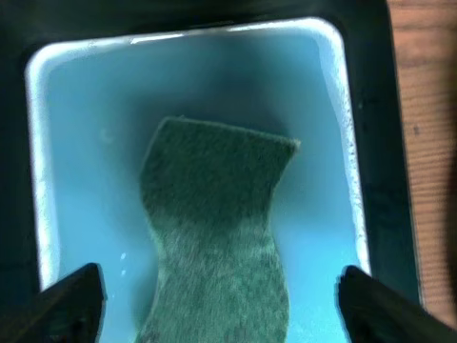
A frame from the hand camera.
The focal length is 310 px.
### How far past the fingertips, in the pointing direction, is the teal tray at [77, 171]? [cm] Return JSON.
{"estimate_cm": 8.4}

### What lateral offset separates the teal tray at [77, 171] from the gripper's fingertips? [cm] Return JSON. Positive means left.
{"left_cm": 8.0}

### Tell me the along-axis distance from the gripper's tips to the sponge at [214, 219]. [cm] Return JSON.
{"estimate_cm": 6.9}

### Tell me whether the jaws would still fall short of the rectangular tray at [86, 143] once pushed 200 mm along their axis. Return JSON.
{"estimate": false}

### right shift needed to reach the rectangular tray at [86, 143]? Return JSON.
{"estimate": false}

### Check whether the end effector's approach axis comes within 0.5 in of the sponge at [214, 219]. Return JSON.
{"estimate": false}

